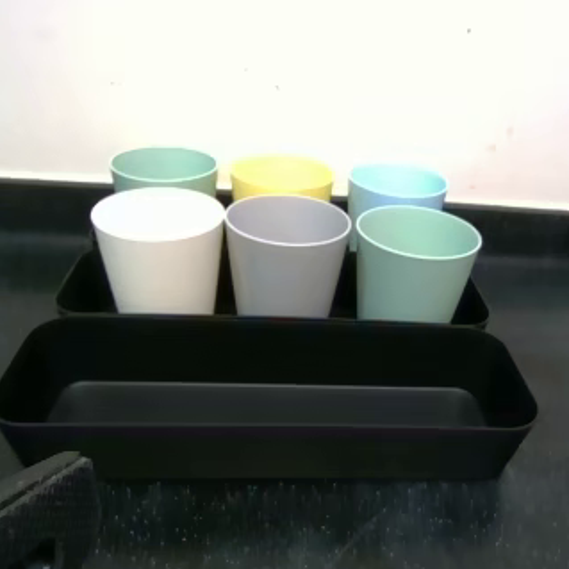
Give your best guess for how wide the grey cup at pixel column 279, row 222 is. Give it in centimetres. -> 6.6 centimetres.
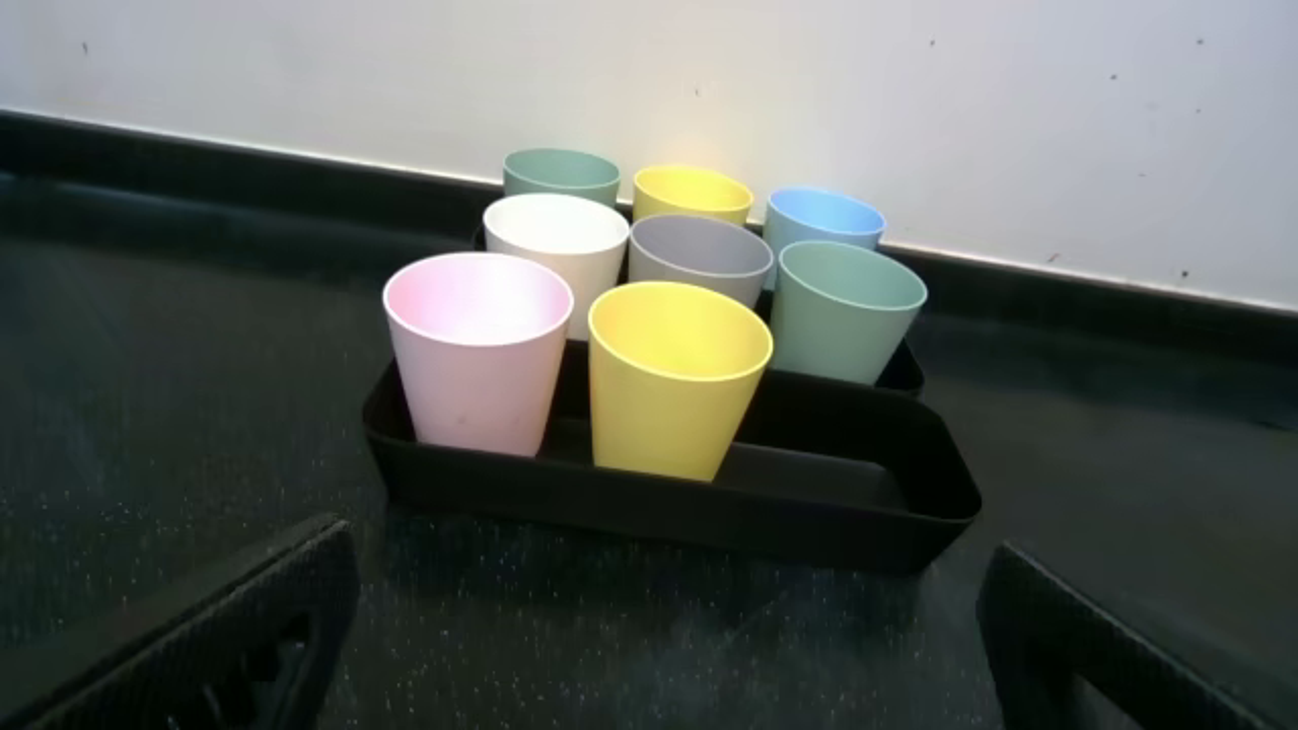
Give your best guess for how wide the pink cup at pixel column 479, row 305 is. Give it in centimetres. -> 6.5 centimetres.
